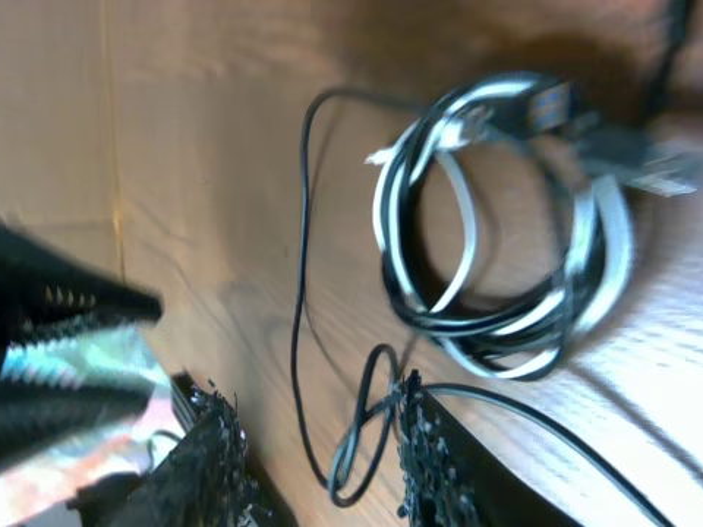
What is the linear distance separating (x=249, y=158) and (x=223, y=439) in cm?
34.1

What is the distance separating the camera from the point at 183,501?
6.4 cm

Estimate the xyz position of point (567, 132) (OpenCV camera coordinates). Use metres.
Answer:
(0.069, -0.042, 0.159)

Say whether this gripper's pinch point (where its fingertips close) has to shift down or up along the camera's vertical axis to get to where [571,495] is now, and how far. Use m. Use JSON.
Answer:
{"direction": "down", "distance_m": 0.061}

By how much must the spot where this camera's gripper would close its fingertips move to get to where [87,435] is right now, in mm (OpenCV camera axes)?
(-87, 29, 70)

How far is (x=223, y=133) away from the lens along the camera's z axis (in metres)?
0.43

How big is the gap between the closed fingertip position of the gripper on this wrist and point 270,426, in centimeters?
37.2

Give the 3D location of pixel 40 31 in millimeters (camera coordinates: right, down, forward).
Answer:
(-500, -374, 711)

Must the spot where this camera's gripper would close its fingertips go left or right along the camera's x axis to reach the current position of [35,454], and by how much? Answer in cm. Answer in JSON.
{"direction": "left", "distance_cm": 10.4}

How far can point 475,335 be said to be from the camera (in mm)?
219

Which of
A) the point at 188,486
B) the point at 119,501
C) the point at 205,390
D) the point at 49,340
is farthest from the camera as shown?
the point at 205,390

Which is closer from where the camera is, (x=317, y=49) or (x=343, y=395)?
(x=317, y=49)

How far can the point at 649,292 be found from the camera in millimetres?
171

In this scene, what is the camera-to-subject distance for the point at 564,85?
0.537ft

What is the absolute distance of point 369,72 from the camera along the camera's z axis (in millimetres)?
265

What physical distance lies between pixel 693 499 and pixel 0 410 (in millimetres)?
229

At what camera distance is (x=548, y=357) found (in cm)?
20.3

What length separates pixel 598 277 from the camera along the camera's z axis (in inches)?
6.87

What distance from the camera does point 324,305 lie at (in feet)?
1.10

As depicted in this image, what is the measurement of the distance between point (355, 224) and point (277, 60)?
143 millimetres

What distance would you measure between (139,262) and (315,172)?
567 mm

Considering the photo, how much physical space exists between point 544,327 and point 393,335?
0.327 ft

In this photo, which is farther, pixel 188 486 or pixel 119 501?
pixel 119 501

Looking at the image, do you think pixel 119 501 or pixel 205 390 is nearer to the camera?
pixel 119 501

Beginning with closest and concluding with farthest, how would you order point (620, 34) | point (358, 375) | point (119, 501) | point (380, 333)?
point (620, 34) < point (380, 333) < point (358, 375) < point (119, 501)

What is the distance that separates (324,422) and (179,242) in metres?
0.34

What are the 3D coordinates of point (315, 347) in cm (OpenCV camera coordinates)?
(-2.7, 6.3, 35.3)
